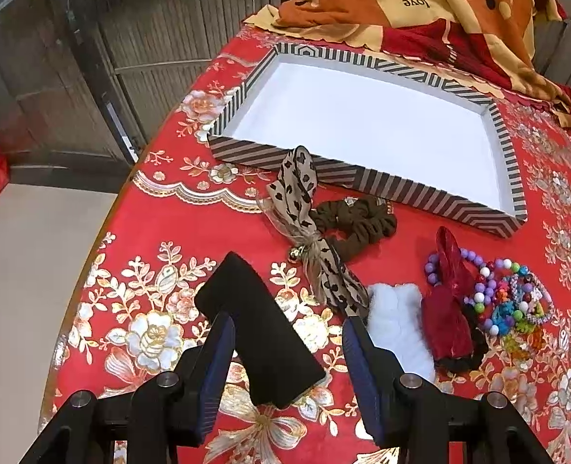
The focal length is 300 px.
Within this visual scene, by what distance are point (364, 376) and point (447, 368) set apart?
0.159 metres

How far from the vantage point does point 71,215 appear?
1287 millimetres

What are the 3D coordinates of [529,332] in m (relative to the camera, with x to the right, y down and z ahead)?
(0.233, 0.091, 0.204)

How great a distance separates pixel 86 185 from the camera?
4.466 ft

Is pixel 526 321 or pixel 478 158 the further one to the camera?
pixel 478 158

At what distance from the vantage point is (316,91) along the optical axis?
368 mm

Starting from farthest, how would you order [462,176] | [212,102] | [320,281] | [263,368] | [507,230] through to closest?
[212,102]
[462,176]
[507,230]
[320,281]
[263,368]

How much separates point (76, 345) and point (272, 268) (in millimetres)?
189

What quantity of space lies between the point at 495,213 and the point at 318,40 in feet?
1.379

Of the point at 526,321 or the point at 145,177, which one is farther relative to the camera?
the point at 145,177

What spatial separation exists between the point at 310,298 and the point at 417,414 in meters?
0.174

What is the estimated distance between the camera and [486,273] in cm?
22.5

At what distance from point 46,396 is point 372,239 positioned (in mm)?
331

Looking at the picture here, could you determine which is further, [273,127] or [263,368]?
[273,127]

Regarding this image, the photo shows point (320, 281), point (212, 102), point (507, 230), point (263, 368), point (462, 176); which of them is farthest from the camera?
point (212, 102)

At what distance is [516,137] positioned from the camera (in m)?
0.352

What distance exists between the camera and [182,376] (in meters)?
0.078

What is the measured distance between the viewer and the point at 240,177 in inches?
11.66

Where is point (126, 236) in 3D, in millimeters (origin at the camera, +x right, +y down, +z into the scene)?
(-150, 2, 257)

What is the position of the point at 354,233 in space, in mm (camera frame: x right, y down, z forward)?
(56, 1, 240)

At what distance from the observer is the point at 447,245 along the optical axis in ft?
0.712

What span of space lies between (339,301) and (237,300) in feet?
0.241

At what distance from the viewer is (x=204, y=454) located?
0.561 feet
